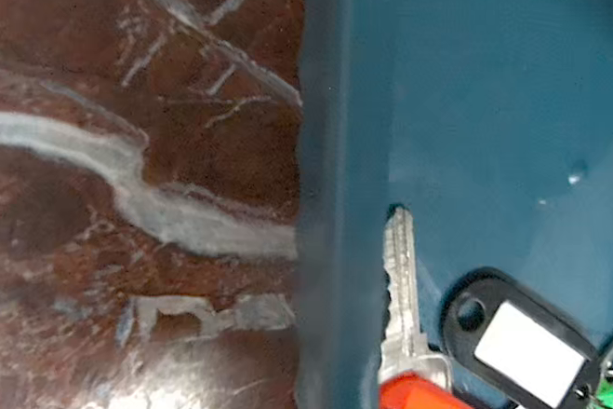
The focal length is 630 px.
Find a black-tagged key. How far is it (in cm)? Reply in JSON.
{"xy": [510, 337], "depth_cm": 14.7}
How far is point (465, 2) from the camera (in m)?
0.130
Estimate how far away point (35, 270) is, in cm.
11.7
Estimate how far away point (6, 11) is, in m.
0.107
